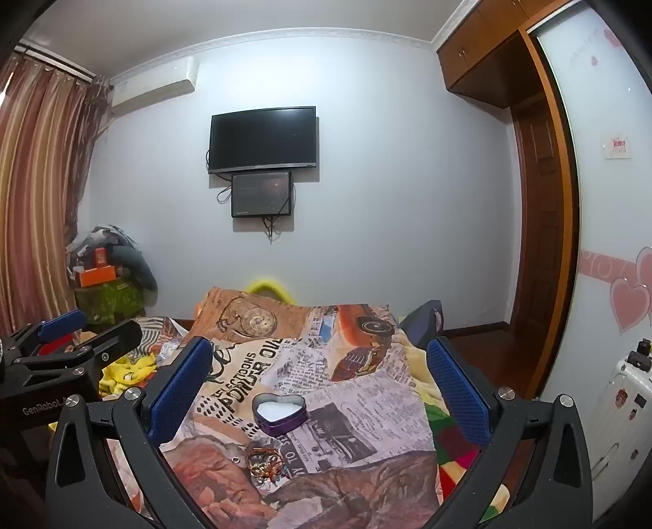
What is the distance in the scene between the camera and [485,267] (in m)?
1.710

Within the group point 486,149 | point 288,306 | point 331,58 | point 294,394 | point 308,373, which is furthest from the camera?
point 486,149

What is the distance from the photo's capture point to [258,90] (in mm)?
1432

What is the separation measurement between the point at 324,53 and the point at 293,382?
2066 mm

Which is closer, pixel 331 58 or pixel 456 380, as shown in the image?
pixel 456 380

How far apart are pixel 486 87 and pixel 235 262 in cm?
231.6

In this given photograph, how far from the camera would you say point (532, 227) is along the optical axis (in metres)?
1.428

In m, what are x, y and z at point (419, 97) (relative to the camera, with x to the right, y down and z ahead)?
(0.766, -1.292, 1.454)

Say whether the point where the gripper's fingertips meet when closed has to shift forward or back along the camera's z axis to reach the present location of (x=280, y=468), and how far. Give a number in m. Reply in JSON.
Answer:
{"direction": "forward", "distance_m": 0.139}

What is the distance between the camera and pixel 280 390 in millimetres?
490

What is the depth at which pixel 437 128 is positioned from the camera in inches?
59.13

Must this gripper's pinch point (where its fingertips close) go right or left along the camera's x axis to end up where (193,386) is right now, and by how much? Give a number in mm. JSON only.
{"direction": "left", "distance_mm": 55}

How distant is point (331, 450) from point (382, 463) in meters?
0.081

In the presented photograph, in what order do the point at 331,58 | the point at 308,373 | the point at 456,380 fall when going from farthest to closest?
the point at 331,58, the point at 308,373, the point at 456,380

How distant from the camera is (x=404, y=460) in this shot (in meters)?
0.269

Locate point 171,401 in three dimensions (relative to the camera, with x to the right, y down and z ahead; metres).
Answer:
(-0.054, 0.049, 0.072)

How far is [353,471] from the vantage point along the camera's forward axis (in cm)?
25.8

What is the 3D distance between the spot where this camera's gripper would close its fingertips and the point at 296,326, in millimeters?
798

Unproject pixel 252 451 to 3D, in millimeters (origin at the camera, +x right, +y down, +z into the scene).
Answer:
(-99, 273, 294)

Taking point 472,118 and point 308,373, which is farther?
point 472,118

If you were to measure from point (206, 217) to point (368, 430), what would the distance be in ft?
5.333

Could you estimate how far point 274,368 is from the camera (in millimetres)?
537

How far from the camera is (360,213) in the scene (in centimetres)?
161.4

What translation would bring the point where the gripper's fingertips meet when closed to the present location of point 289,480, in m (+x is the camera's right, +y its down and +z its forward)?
(-0.040, 0.244, 0.115)

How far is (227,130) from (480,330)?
2519mm

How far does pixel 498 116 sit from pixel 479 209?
95.4 cm

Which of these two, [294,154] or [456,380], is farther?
[294,154]
